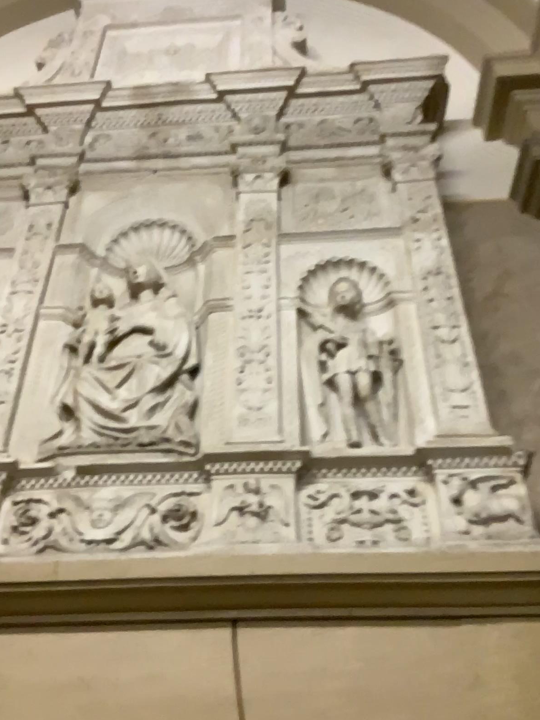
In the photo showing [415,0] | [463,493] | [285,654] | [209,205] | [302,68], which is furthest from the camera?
[415,0]

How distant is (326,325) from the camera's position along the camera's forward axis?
2332 millimetres

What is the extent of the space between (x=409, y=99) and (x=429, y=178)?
1.46 feet

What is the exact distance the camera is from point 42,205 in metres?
2.78

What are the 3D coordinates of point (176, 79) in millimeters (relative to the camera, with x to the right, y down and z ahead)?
(-388, -1159, 3048)

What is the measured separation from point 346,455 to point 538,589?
0.57 m

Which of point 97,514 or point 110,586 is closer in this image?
point 110,586

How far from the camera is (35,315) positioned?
2.39 meters

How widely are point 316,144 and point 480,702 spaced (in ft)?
6.80

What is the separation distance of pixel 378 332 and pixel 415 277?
24 cm

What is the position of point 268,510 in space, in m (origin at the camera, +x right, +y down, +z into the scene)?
(0.00, 0.38, 1.86)

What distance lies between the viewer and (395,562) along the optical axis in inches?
64.8

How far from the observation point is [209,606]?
1.68m

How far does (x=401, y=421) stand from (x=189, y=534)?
68 cm

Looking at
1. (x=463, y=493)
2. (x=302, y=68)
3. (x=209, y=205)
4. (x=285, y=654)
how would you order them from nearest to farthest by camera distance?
(x=285, y=654), (x=463, y=493), (x=209, y=205), (x=302, y=68)

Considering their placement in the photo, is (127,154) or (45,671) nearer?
(45,671)

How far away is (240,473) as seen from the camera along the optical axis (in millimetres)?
1936

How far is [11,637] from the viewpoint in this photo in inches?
66.3

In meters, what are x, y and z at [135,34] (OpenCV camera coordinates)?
(-0.62, -1.50, 3.41)

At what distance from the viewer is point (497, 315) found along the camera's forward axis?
250cm

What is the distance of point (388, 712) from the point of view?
5.05ft

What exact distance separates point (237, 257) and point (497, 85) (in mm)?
1358
